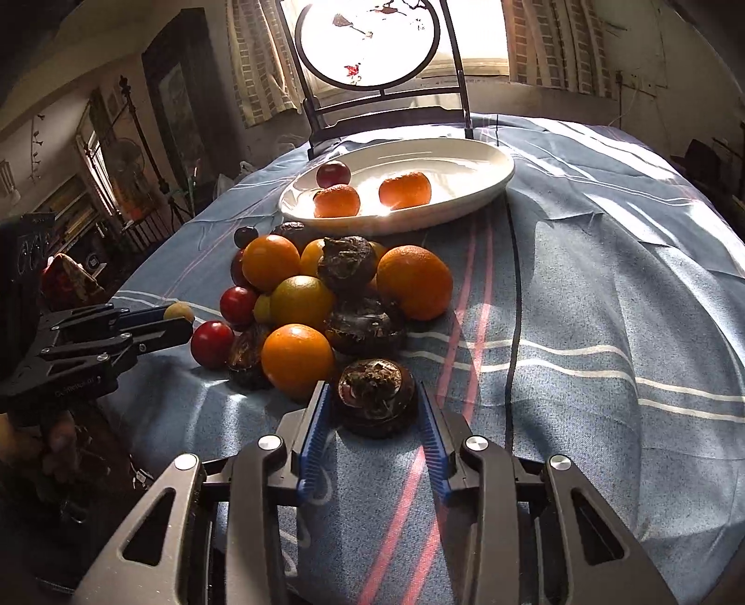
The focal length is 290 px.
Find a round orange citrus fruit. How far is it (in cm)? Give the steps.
Position in the image: (412, 278)
Edges: (383, 256), (447, 307)
Size in pixels = sqrt((447 - 383)^2 + (307 - 256)^2) = 82 px
Real size ≈ 4.3 cm
Depth = focal length * real size / size in pixels = 290 * 4.3 / 82 = 15.2 cm
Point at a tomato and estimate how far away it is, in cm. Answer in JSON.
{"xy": [210, 341], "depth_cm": 15.9}
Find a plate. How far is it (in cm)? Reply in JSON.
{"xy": [466, 173], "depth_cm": 28.7}
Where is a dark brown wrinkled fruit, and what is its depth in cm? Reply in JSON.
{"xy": [348, 265], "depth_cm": 15.0}
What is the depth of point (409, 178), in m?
0.209
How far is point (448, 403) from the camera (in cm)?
12.1
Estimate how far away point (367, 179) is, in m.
0.336
